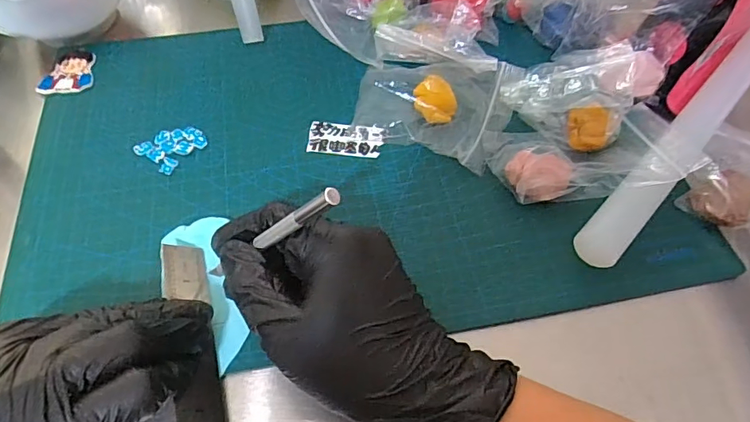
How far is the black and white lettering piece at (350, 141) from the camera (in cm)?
35.9
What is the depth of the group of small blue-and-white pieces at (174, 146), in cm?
35.3
